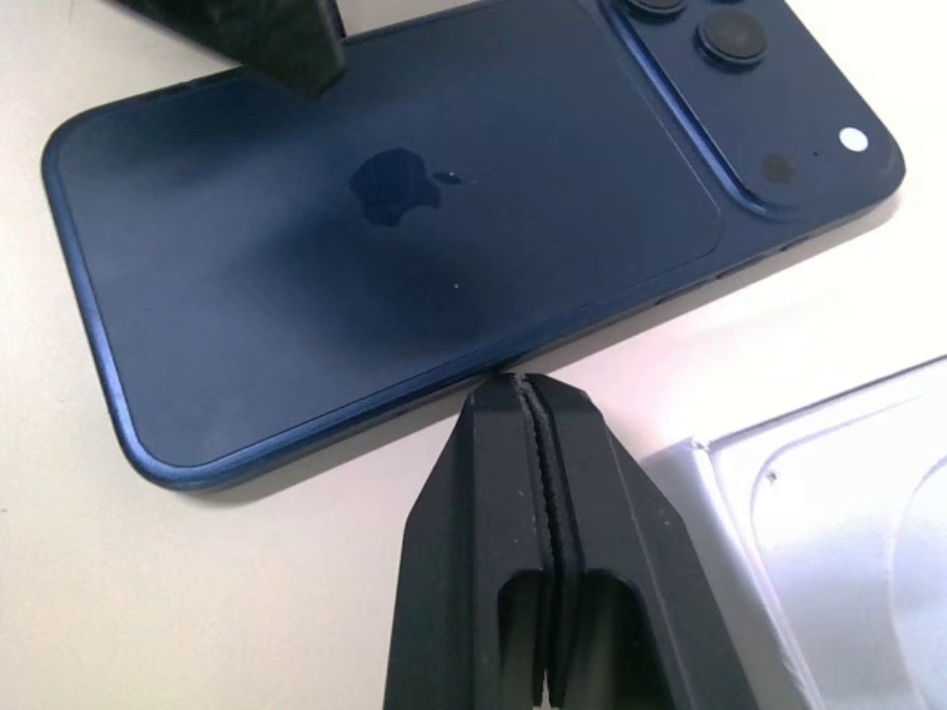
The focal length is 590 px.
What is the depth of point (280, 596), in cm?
9.0
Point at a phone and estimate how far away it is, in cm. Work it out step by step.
Position in the image: (521, 170)
Edges: (85, 321), (846, 81)
Span in pixels = √((846 − 85)² + (321 − 81)²) = 798 px
Real span ≈ 15.7 cm
Depth = focal length × real span / span in pixels = 590 × 15.7 / 798 = 11.6 cm
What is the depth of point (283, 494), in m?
0.094
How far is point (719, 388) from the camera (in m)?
0.107
